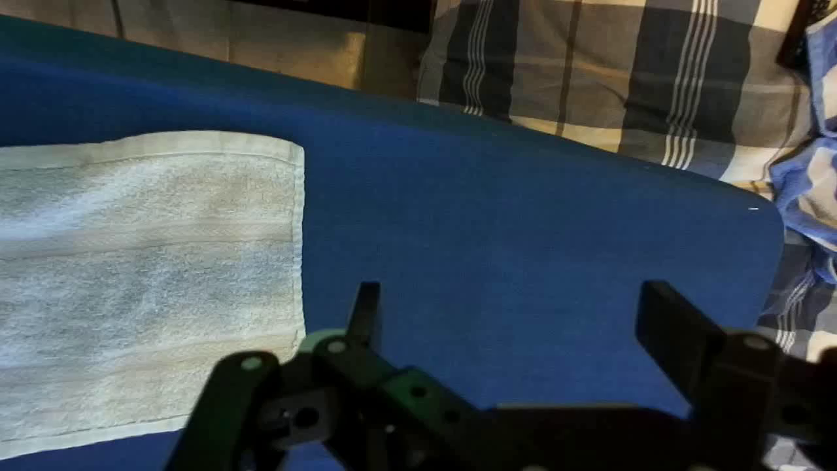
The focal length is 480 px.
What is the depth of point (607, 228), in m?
0.440
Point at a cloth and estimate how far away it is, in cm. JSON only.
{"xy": [152, 218], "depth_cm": 33.8}
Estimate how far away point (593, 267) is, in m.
0.450
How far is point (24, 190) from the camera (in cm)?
31.0
